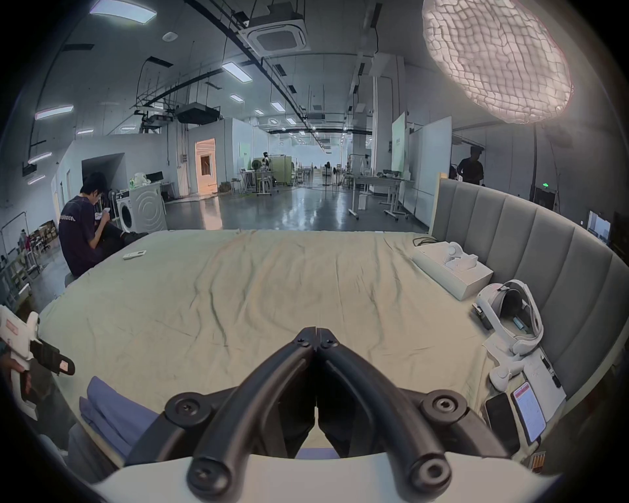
How far is the spot at (211, 324) away from the spot at (270, 185)?
(A) 1230 centimeters
(B) 617 centimeters
Answer:
B
How big is the depth gap between the spot at (186, 118) and the spot at (410, 147)?
(A) 122 centimeters
(B) 219 centimeters
Answer:
A
Of the spot at (211, 324) and the spot at (377, 137), which is a longer way from the camera?
(A) the spot at (211, 324)
(B) the spot at (377, 137)
Answer:
B
How far away does the spot at (414, 103) sit from the point where this was shot?
(A) 435 centimeters
(B) 108 centimeters
(C) 217 centimeters
Answer:
A
